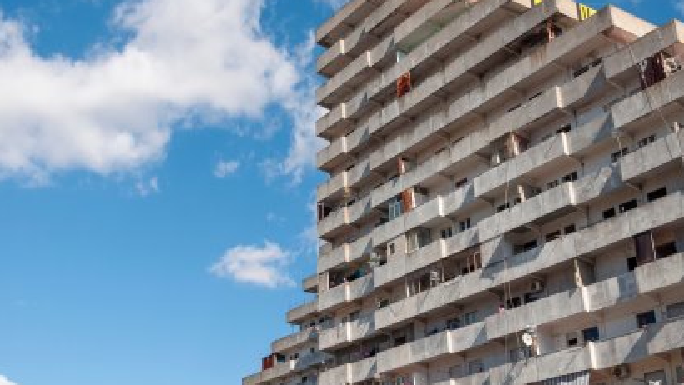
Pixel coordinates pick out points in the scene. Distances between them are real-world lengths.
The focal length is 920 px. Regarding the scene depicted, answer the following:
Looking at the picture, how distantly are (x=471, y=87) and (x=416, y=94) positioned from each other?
3465 mm

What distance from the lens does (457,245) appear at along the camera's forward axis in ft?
149

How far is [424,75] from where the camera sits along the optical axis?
51.5 meters

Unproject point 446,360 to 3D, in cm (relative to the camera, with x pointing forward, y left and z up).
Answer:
(4573, -518, -835)

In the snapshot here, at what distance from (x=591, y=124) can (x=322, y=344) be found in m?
21.6

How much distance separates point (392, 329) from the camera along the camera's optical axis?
49.2 metres

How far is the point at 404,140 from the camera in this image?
51358 millimetres

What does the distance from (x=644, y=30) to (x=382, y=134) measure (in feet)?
56.4

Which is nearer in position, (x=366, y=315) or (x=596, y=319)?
(x=596, y=319)

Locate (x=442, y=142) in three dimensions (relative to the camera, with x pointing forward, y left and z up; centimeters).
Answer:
(5005, -550, 272)

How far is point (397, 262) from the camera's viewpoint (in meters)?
49.0

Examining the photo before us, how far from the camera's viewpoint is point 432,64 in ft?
166

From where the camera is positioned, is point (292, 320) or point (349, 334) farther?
point (292, 320)

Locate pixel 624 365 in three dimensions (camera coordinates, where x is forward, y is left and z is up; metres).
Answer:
(36.42, -11.17, -6.85)

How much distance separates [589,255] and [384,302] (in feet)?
48.8

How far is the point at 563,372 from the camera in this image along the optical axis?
38.0m

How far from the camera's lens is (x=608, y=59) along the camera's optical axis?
131 ft

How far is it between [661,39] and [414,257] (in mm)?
16940

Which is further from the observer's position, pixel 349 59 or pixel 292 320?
pixel 292 320

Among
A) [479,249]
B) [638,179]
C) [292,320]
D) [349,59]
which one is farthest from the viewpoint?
[292,320]

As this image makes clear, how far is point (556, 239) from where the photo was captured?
132 feet

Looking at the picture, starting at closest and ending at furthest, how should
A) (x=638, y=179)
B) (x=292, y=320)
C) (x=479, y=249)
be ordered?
1. (x=638, y=179)
2. (x=479, y=249)
3. (x=292, y=320)

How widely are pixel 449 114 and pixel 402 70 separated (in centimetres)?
524
